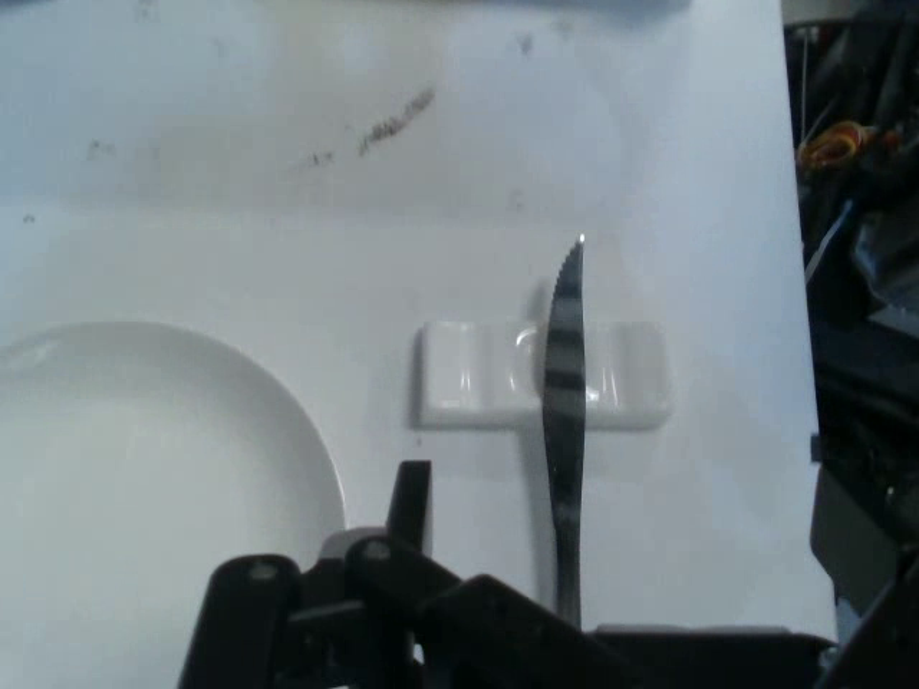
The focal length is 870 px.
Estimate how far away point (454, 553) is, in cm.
34.9
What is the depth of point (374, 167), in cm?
39.5
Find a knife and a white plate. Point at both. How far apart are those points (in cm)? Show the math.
Knife: at (563, 372), depth ≈ 34.8 cm
White plate: at (161, 460), depth ≈ 34.8 cm
Difference across the image ≈ 16.4 cm
Depth difference = 34.8 - 34.8 = 0.0 cm
Straight-line distance = sqrt(difference across the image^2 + depth difference^2) = sqrt(16.4^2 + 0.0^2) = 16.4 cm
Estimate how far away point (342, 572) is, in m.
0.13
